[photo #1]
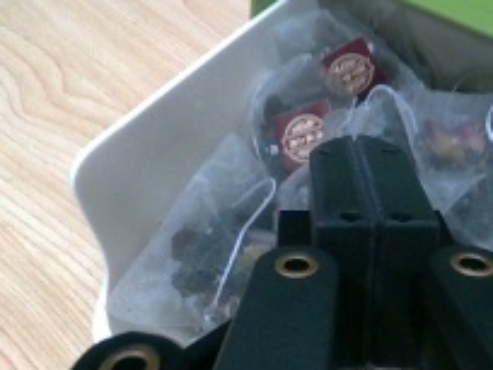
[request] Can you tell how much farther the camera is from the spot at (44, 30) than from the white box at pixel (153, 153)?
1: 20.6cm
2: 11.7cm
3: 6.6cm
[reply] 1
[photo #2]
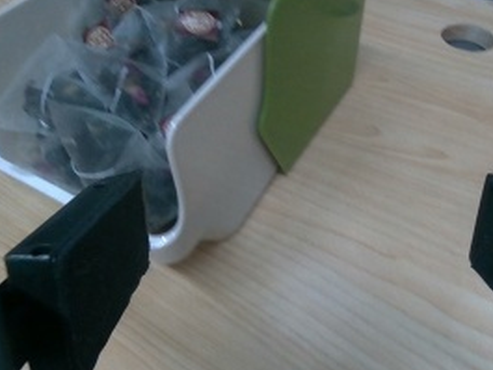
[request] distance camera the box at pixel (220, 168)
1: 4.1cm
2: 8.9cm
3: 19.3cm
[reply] 3
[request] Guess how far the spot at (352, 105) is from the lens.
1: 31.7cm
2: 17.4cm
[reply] 1
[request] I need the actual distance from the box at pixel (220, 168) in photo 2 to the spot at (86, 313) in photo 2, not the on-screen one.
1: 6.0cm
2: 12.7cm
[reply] 2
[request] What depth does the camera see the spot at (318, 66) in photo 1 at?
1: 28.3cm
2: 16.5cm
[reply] 2
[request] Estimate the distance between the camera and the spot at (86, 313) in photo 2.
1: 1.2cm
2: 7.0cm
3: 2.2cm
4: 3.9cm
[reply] 2
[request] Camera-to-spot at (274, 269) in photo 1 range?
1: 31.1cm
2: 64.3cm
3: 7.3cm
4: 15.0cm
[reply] 3
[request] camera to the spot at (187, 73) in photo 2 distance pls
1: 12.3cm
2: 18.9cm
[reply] 2
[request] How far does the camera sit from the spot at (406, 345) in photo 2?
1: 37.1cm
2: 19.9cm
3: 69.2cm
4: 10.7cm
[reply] 2
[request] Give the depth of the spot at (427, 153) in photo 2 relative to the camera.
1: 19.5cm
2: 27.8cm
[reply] 2
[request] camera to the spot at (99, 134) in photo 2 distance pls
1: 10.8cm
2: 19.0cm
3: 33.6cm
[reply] 2
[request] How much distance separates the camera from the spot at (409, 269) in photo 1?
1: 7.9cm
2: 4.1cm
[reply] 1
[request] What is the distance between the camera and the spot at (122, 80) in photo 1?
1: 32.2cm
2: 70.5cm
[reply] 1
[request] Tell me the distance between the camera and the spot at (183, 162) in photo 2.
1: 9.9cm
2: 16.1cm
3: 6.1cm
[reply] 2
